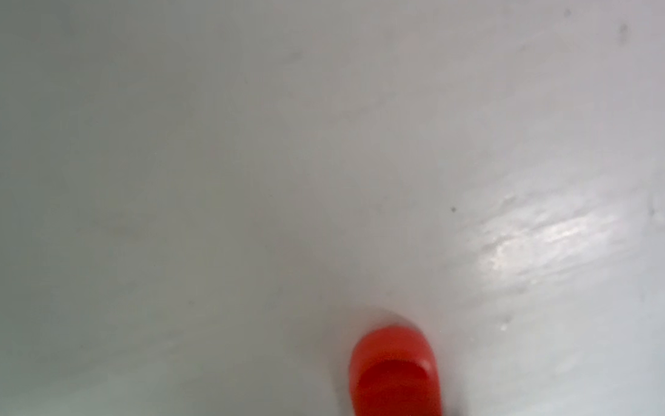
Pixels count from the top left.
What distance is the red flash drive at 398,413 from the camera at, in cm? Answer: 7.1
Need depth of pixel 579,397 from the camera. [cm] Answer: 7.8
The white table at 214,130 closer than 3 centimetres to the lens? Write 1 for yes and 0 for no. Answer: 0
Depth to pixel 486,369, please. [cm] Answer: 7.7
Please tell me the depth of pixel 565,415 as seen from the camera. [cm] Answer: 8.0
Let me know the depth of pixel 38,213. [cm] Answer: 7.0
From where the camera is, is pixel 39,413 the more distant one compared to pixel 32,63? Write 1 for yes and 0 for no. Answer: 1
